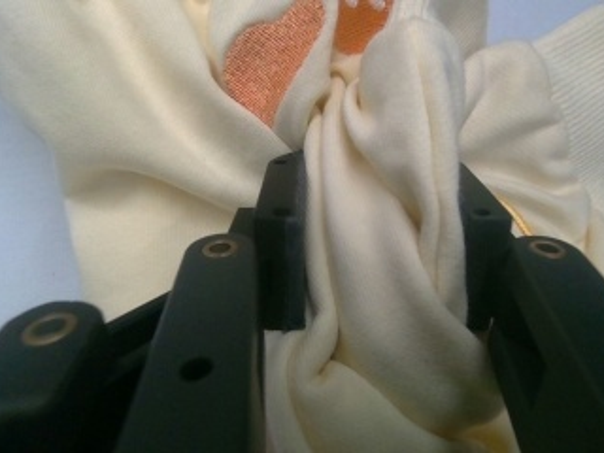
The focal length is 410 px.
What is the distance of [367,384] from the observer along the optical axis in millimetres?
82

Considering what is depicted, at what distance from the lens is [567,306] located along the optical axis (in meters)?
0.062

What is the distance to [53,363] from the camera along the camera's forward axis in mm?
53

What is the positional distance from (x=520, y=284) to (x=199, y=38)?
0.302 ft

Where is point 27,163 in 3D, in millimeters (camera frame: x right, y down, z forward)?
(-89, -21, 140)

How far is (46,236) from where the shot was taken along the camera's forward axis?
0.133 m

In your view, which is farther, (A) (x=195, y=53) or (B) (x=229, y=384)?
(A) (x=195, y=53)

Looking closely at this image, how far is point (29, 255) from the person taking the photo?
13.0 centimetres

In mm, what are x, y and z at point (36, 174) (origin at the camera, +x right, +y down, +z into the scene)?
(-86, -17, 139)

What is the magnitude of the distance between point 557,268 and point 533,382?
0.067 feet

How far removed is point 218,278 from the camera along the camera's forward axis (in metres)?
0.070

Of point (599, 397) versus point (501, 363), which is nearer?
point (599, 397)

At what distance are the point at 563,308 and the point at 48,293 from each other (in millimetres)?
134

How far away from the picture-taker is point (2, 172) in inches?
5.45

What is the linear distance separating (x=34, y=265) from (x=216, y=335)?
0.324ft

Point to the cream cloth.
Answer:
(378, 255)

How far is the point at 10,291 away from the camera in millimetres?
127
